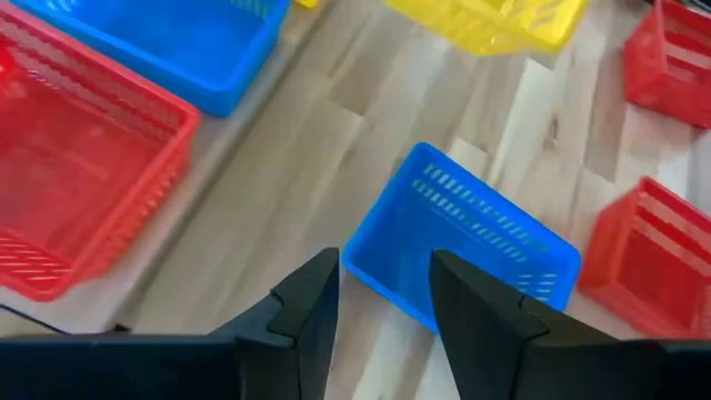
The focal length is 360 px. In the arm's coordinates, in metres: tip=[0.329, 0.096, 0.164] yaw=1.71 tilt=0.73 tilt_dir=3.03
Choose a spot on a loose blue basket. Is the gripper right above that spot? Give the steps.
Loose blue basket: at (461, 240)
Where the gripper would land: (322, 308)
Gap right in the image ≈ 0.121 m
Gap up in the image ≈ 0.060 m
Image right, in the arm's axes = (cos(yaw), sin(yaw)) = (cos(1.71), sin(1.71)) = (-0.139, 0.990)
Image up, in the arm's axes = (-sin(yaw), cos(yaw)) = (-0.990, -0.139)
Move = gap right × image right + gap up × image up = 0.121 × (-0.139, 0.990) + 0.060 × (-0.990, -0.139) = (-0.076, 0.111) m
New position = tip + move = (0.329, 0.096) + (-0.076, 0.111) = (0.253, 0.207) m
Length of the move = √((-0.076)² + 0.111²) = 0.135 m
Lined up (within 0.02 m)? 0.135 ≥ 0.02, so no
